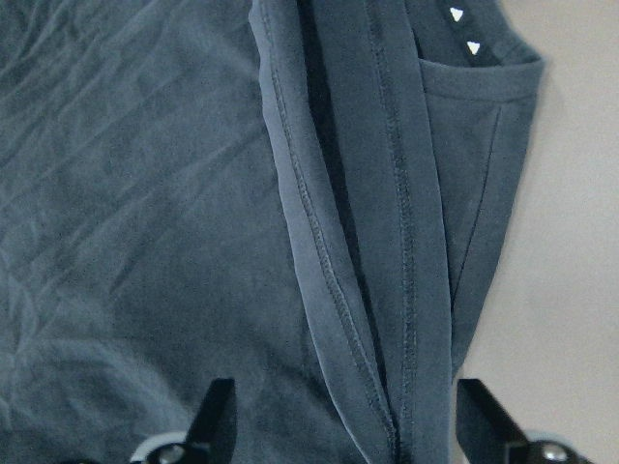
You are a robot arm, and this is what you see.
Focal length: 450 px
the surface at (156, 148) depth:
282 millimeters
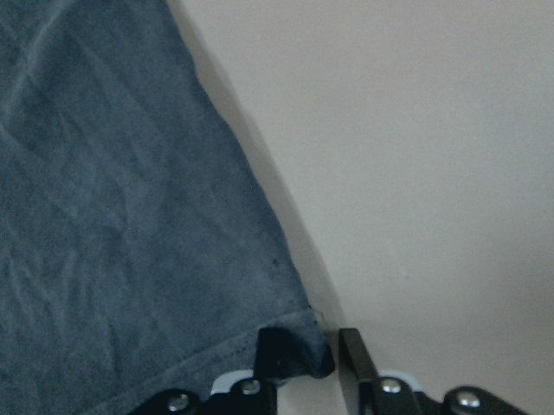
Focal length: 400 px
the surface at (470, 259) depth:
145 millimeters
